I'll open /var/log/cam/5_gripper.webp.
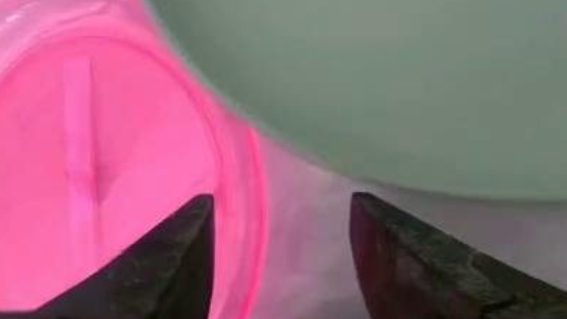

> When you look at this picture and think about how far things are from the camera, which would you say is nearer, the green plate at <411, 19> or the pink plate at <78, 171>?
the green plate
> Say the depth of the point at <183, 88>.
153 millimetres
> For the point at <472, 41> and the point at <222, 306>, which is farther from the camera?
the point at <222, 306>
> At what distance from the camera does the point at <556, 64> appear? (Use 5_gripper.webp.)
124 millimetres
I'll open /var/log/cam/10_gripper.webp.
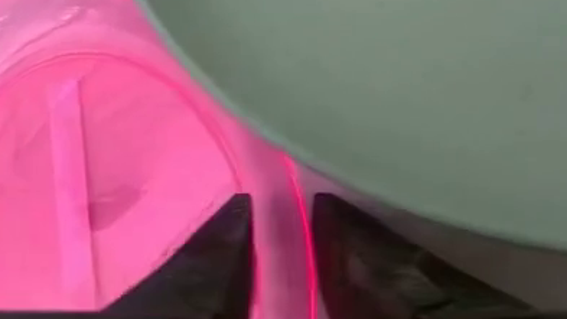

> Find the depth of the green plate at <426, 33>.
104 millimetres
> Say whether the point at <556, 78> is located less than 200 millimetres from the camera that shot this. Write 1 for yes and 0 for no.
1
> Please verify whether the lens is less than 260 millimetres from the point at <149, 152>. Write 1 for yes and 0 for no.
1
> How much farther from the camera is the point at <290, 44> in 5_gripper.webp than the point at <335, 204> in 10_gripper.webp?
43 millimetres
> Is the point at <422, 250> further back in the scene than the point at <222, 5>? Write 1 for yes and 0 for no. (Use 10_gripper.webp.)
0
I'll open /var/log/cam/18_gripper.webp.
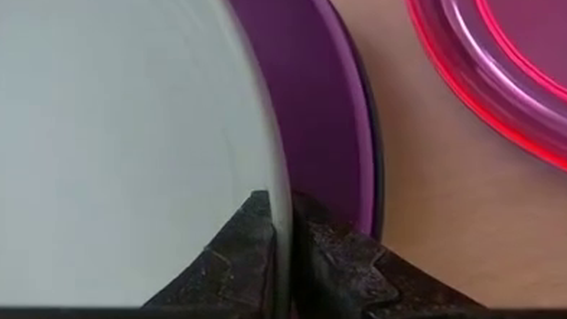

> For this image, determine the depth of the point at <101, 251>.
148 millimetres
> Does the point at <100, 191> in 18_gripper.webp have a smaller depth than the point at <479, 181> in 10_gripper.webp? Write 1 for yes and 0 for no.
0
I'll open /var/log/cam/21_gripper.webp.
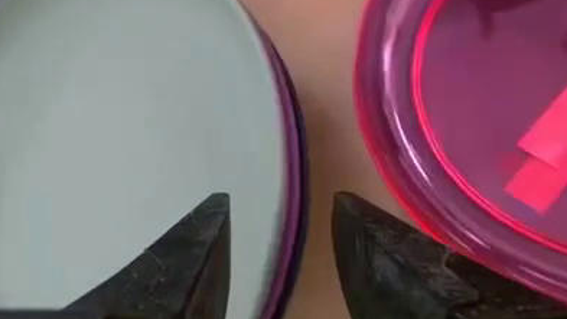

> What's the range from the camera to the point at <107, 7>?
200 millimetres
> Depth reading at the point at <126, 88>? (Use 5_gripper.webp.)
160 millimetres
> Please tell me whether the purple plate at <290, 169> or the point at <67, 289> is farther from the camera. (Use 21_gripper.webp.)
the point at <67, 289>
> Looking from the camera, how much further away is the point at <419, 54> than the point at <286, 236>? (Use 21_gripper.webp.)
29 millimetres
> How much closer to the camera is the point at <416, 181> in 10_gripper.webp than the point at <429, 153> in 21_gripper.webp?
53 millimetres
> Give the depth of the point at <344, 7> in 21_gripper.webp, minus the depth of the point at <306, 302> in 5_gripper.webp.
57 millimetres
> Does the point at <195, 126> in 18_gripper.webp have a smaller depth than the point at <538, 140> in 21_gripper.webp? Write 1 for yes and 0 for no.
1
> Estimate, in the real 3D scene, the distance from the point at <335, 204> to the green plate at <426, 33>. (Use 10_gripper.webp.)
42 millimetres
